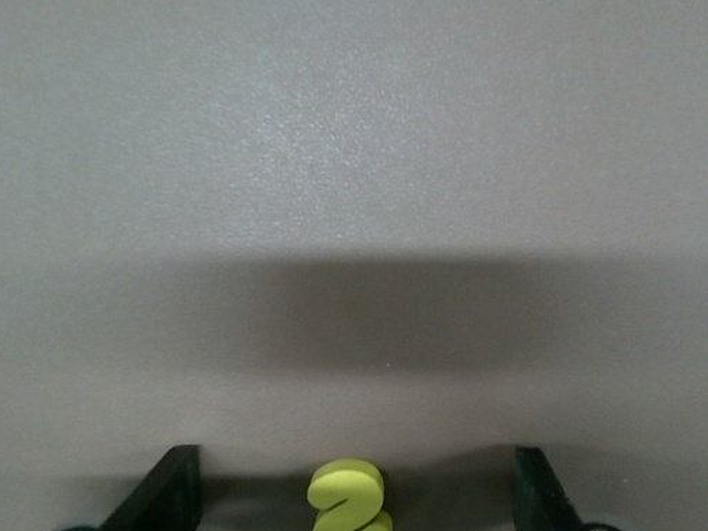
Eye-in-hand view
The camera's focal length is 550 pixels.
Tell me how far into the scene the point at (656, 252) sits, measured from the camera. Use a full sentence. The distance from the camera to the point at (656, 252) is 0.14 m.
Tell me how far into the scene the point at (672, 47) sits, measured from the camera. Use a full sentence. The distance from the camera to the point at (672, 47) is 0.13 m.
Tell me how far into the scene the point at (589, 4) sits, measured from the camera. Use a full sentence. The distance from the camera to the point at (589, 4) is 0.13 m.
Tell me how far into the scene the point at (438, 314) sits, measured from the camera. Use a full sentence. The distance from the camera to the point at (438, 314) is 0.14 m.
